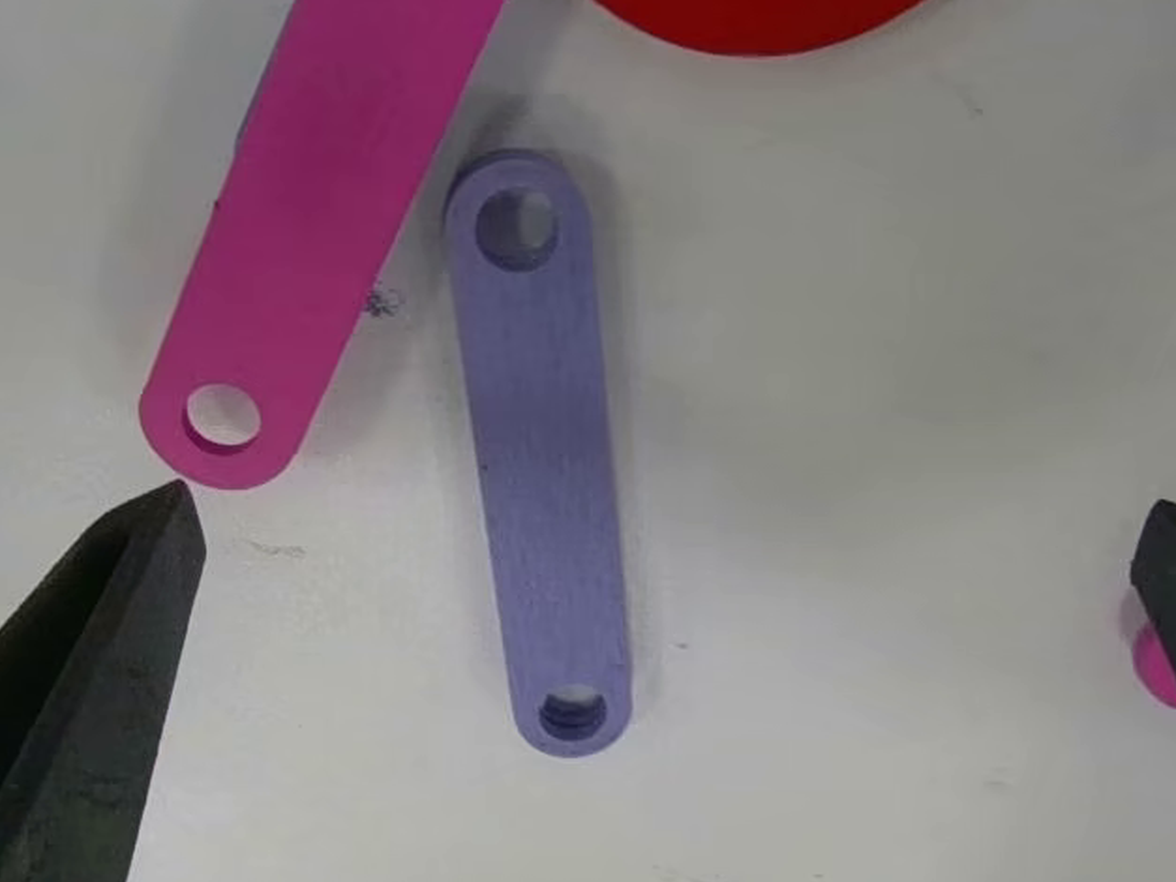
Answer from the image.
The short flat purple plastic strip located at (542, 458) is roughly 1.8 centimeters across.
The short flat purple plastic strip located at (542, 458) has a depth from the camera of 16.1 centimeters.
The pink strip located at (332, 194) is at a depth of 13.7 centimeters.
